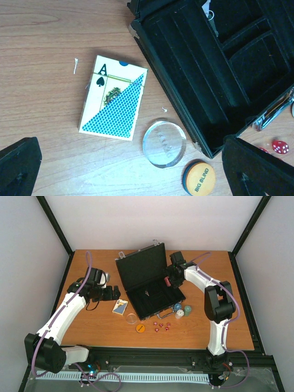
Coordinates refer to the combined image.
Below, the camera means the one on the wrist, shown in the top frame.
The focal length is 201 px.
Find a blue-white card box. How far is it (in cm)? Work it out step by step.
Pixel: (114, 103)
Endpoints: (104, 136), (122, 61)
Size in the image = √((122 − 104)² + (136 − 61)²) = 77 px
Real size ≈ 8.9 cm
Depth = focal length × real size ÷ size in the image = 201 × 8.9 ÷ 77 = 23.2 cm
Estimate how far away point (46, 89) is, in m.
0.23
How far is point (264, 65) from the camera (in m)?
0.32
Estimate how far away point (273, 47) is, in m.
0.32
